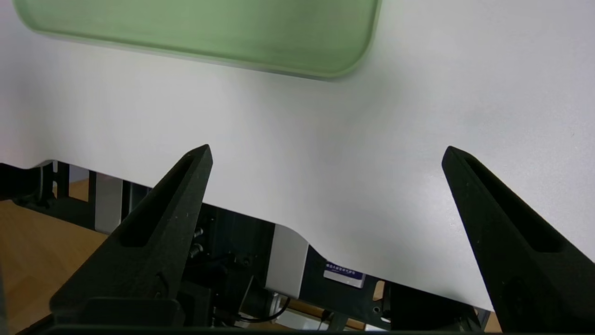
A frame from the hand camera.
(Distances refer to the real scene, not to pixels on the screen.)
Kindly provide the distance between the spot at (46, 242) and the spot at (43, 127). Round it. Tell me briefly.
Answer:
approx 169 cm
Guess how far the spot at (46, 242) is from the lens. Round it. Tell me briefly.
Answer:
Somewhere near 161 cm.
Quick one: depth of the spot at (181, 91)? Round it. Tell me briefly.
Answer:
Roughly 30 cm.
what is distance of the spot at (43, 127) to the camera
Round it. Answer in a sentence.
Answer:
The spot at (43, 127) sits about 35 cm away.
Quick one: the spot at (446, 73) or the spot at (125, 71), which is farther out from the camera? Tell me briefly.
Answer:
Looks like the spot at (125, 71).
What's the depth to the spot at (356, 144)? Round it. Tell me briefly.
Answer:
Approximately 26 cm.
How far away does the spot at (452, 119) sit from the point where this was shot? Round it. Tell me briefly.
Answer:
24 cm or so.
